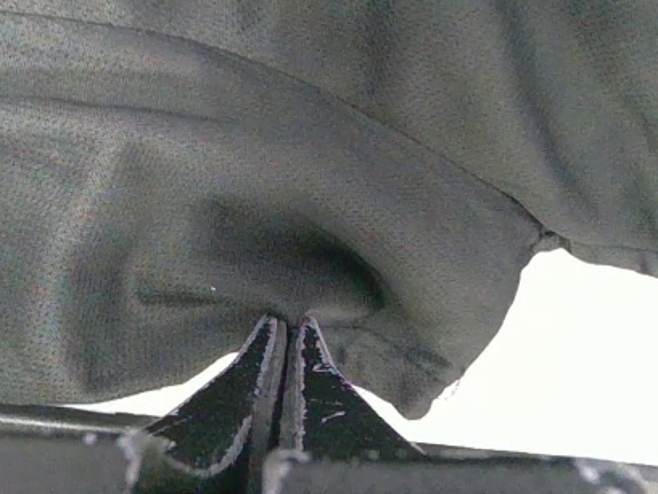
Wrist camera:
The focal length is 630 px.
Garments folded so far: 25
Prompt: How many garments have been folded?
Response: 25 garments have been folded so far.

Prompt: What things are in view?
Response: Dark fabric, gripper jaws, white surface

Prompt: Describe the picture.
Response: A black gripper is at the edge of a dark grey, finely textured fabric with a seam and folds, against a bright white background.

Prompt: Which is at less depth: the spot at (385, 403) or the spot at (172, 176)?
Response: The spot at (172, 176) is in front.

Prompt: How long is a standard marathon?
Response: A standard marathon is about 42.2 kilometres long.

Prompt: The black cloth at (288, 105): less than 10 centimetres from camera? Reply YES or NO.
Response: NO

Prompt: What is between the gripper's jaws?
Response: The edge of a piece of dark fabric is at the tips of the gripper's jaws.

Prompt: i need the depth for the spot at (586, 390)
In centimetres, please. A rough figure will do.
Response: It's about 21 centimetres away.

